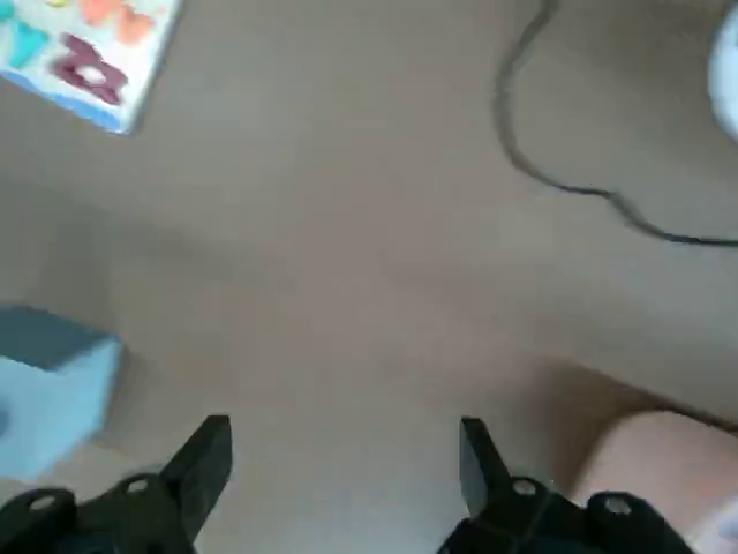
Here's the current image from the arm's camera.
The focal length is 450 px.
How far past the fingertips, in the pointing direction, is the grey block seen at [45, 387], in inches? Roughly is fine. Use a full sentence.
Depth-wise, along the approach, the grey block seen at [45, 387] lies in front of the fingers by 6 in.
